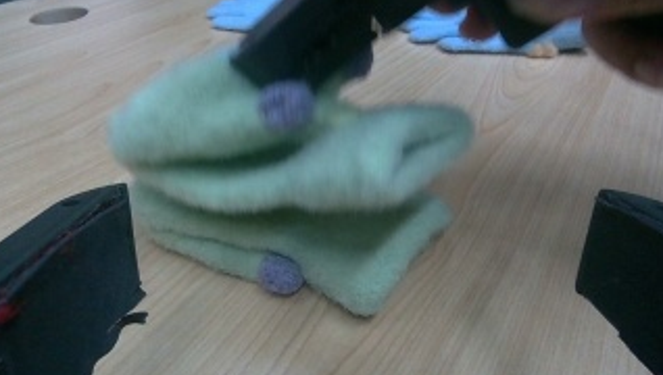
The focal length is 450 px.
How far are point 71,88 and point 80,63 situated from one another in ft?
0.133

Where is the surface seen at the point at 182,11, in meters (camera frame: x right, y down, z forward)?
(-0.136, -0.161, 0.404)

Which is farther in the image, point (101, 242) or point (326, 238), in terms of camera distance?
point (326, 238)

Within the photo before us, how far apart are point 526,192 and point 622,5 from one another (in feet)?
0.339

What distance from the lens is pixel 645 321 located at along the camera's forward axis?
0.249ft

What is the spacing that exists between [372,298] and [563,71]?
0.802ft

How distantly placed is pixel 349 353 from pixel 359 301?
16 millimetres

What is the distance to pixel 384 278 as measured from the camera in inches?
5.72

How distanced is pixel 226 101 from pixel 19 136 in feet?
0.563

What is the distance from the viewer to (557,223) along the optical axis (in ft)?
0.622

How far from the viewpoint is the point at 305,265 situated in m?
0.151

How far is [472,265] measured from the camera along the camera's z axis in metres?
0.170

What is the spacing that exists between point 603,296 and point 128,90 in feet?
0.911

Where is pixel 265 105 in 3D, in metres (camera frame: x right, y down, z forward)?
(-0.019, -0.023, 0.128)

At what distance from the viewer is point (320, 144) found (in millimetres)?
136

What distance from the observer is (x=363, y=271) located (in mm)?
145

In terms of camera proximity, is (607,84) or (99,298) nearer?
(99,298)

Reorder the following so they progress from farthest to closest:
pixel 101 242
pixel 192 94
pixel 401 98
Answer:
1. pixel 401 98
2. pixel 192 94
3. pixel 101 242

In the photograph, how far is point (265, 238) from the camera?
156mm

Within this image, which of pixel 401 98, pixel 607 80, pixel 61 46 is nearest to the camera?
pixel 401 98

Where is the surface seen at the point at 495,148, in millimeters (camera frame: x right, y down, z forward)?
(83, -20, 233)

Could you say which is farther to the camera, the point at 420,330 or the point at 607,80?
the point at 607,80

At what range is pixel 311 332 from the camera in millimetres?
145
